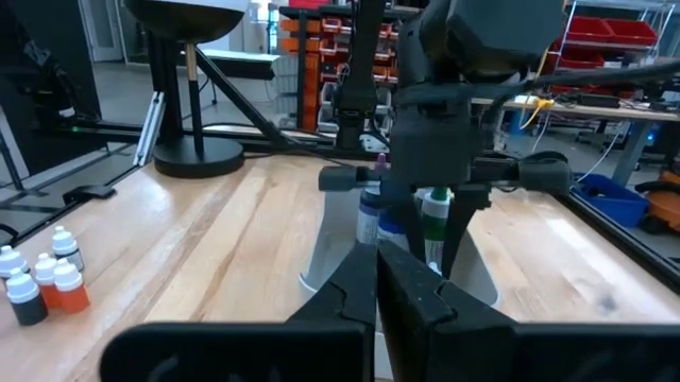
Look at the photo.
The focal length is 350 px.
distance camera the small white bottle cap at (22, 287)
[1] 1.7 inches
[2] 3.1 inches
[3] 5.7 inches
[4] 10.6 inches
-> 4
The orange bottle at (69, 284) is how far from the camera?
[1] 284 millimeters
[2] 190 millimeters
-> 1
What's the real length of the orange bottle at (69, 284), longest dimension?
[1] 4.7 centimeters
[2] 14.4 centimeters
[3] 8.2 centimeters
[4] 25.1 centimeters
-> 1
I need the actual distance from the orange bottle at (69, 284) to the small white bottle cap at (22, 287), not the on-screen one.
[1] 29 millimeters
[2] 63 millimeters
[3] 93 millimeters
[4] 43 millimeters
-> 1
